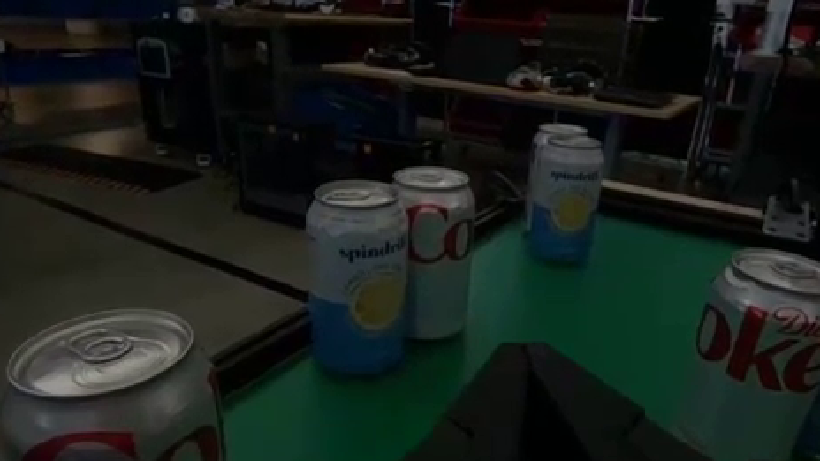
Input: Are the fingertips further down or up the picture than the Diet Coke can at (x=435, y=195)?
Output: The fingertips are further down in the picture.
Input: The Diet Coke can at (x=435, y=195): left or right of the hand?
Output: Left.
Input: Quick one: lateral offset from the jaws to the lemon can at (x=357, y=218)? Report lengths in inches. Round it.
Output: 3 inches left.
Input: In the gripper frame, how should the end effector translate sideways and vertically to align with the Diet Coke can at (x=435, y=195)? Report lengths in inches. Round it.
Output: 1 inch left, 1 inch down.
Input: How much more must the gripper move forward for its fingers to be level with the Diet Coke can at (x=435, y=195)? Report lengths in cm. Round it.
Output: 29 centimetres.
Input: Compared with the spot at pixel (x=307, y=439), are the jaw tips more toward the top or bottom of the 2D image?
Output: The jaw tips are closer to the top edge than the spot at pixel (x=307, y=439).
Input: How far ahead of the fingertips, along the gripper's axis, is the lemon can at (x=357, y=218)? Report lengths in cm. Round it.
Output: 24 centimetres.
